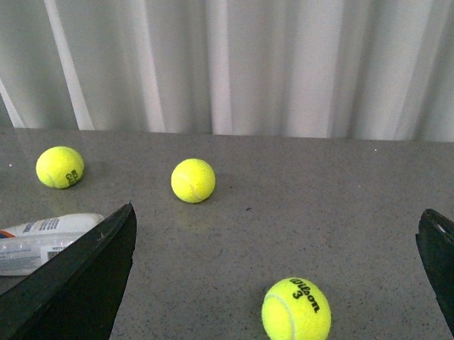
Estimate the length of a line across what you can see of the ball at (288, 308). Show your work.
True span ≈ 6.4 cm
Endpoints: (262, 308), (329, 308)
Span in the image = 329 − 262 = 67 px
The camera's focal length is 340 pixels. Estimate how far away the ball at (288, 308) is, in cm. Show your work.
Depth = focal length × true span / span in the image = 340 × 6.4 / 67 = 32.5 cm
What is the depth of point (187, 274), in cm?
41.0
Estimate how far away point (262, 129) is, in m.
0.73
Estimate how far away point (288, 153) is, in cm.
65.2
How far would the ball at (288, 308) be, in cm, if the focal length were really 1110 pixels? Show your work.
Depth = focal length × true span / span in the image = 1110 × 6.4 / 67 = 106.0 cm
